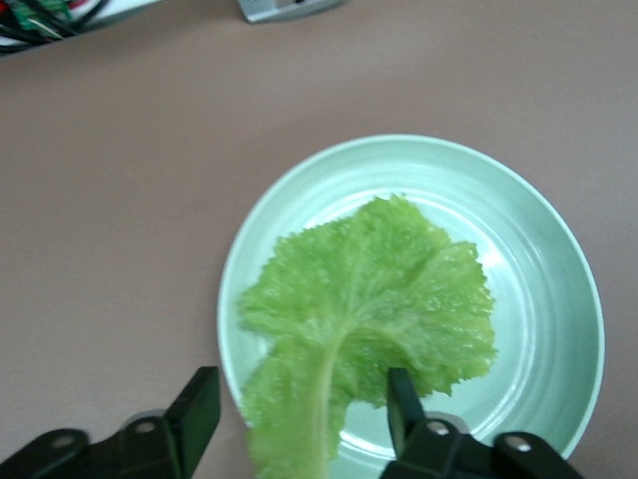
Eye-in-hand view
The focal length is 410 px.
Range to the surface at (107, 81)? -> The depth is 27.4cm.
Find out if the surface at (492, 423) is farther than 52cm from the camera
Reply YES or NO. -> NO
depth check: the surface at (201, 430) beyond the surface at (362, 446)? Reply YES or NO. -> NO
Quick sanity check: the surface at (624, 387) more than 40cm out from the camera? Reply YES or NO. -> NO
How far does the surface at (475, 350) lie from the point of view of this shot? -> Close to 20.5cm.
How far is the surface at (107, 81) from the surface at (201, 430)? -> It's about 23.8cm.
What's the z-distance of the surface at (46, 477) from the camera? -> Somewhere near 9.4cm.
